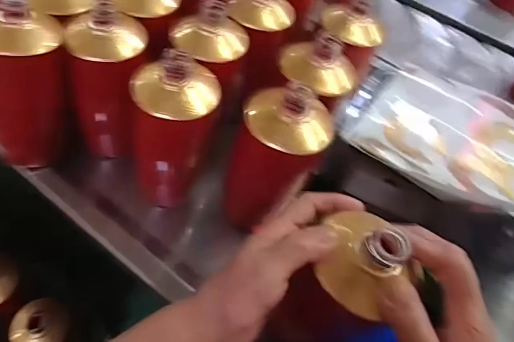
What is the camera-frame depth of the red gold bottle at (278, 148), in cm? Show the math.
Edges: (327, 110), (224, 214)
Physical span across the view: about 15.2 cm
Span in the image = sqrt((327 - 224)^2 + (214 - 110)^2) = 146 px
Focal length: about 380 px
Distance = focal length * physical span / span in the image = 380 * 15.2 / 146 = 39.6 cm
